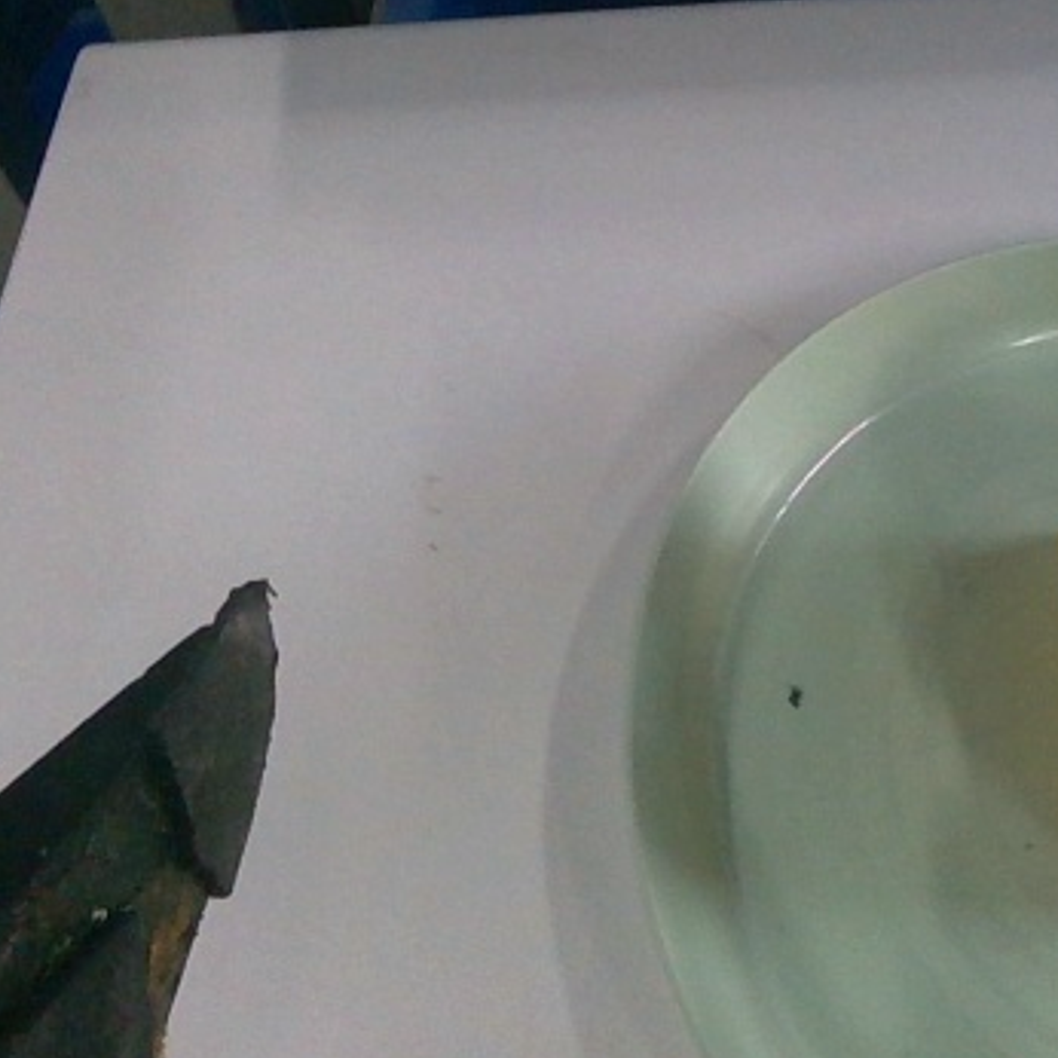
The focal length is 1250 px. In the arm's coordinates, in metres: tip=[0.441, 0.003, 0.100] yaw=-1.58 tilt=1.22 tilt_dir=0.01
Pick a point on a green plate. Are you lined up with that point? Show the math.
Green plate: pixel (894, 915)
Where the gripper would land if it went straight down: (770, 982)
Offset right in the image: about 0.019 m
Offset up in the image: about 0.009 m
Image right, in the arm's axes = (cos(yaw), sin(yaw)) = (cos(-1.58), sin(-1.58)) = (-0.009, -1.000)
Image up, in the arm's axes = (-sin(yaw), cos(yaw)) = (1.000, -0.009)
Move = offset right * image right + offset up * image up = 0.019 * (-0.009, -1.000) + 0.009 * (1.000, -0.009) = (0.009, -0.019) m
New position = tip + move = (0.441, 0.003) + (0.009, -0.019) = (0.450, -0.016) m
Length of the move = sqrt(0.009^2 + (-0.019)^2) = 0.021 m
Lined up (within 0.02 m)? 0.021 >= 0.02, so no
